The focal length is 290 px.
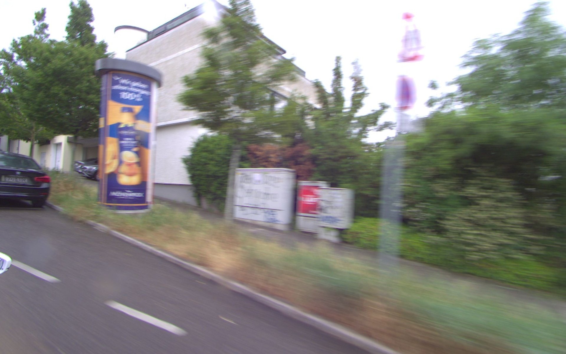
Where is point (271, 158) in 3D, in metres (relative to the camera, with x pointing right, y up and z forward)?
(-0.41, 0.82, 9.48)

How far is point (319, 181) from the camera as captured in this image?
8.46 metres

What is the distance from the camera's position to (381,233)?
7.28 metres

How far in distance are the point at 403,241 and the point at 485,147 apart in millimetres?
2927

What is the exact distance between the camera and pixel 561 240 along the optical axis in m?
6.20

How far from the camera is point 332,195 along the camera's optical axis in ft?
25.2

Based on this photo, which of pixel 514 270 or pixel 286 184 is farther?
pixel 286 184

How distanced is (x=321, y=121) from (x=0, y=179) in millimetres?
8690

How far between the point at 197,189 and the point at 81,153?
16.7m

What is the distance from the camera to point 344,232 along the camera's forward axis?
779 cm

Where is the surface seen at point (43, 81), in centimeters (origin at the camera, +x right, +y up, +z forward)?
(-793, 328, 957)

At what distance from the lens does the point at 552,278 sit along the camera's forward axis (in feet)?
17.6

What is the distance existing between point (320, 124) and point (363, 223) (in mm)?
2992

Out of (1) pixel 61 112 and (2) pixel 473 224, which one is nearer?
(2) pixel 473 224

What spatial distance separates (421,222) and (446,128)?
89.4 inches

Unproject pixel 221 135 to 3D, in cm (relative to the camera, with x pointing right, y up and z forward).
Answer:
(-130, 98, 602)

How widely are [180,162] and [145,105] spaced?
4.85 meters

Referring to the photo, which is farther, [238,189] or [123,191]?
[238,189]

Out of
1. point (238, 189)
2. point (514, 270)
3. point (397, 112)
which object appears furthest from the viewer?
point (238, 189)

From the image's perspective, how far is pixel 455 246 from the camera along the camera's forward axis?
20.4 ft

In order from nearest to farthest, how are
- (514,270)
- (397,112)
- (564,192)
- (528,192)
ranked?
1. (397,112)
2. (514,270)
3. (564,192)
4. (528,192)

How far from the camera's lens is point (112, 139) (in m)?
7.57

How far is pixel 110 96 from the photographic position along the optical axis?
24.7 ft
